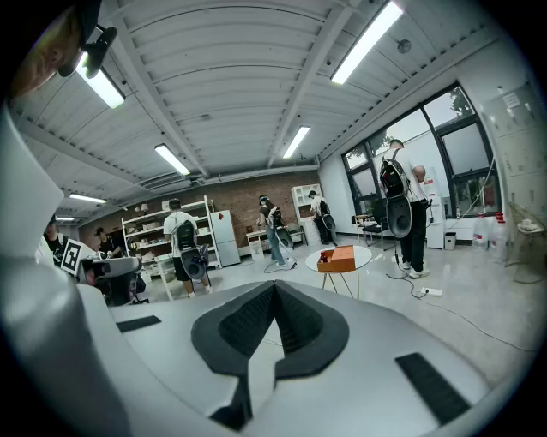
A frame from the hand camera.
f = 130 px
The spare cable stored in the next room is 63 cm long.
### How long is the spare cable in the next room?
63 cm

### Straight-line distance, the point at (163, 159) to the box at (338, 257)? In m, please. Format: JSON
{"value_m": 3.77}

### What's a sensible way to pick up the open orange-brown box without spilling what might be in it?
Keep it level, using both hands.

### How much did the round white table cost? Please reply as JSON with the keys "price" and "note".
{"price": null, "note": "The photo can't show what the table cost."}

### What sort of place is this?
A workshop-like room with shelves and large windows.

